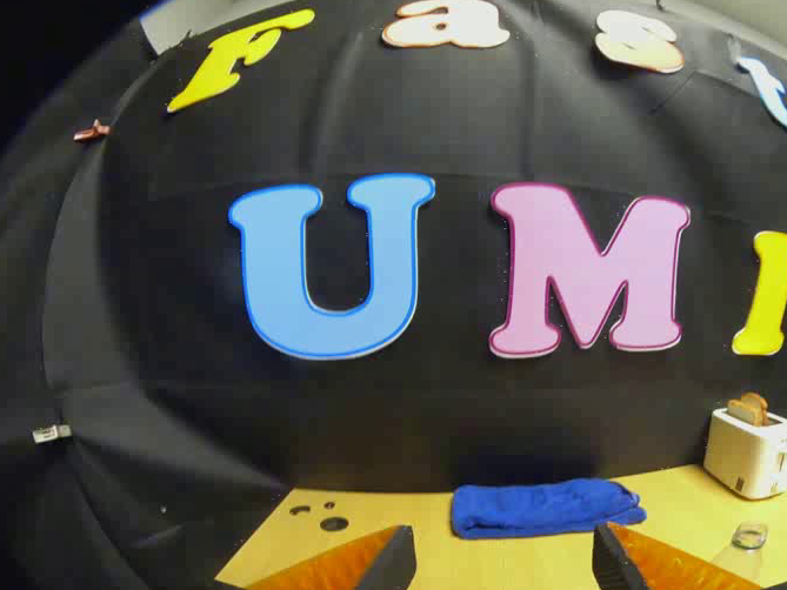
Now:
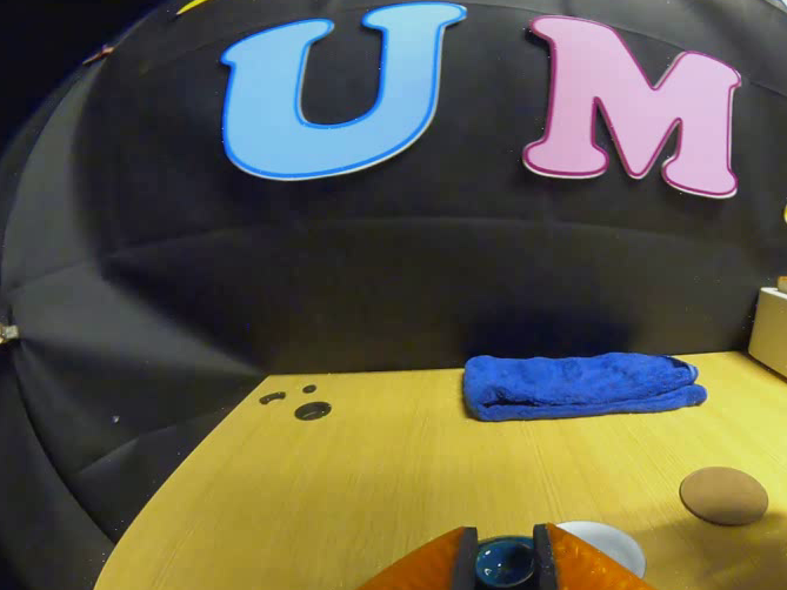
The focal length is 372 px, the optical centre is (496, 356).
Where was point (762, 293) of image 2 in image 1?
[713, 415]
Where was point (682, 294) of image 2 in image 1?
[634, 427]
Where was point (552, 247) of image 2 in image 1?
[518, 404]
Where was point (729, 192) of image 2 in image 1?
[673, 341]
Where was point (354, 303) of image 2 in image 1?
[363, 445]
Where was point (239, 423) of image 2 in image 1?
[274, 529]
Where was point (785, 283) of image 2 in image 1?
[732, 407]
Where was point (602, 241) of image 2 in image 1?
[560, 396]
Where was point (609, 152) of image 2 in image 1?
[562, 328]
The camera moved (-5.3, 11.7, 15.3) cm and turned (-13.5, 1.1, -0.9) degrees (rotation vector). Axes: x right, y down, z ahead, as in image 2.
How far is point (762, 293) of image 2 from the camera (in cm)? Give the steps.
In image 1: (713, 415)
Lens distortion: too large to triangulate
Estimated depth ≈ 56.2 cm
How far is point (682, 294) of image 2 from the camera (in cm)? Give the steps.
In image 1: (634, 427)
Lens distortion: too large to triangulate
Estimated depth ≈ 56.1 cm
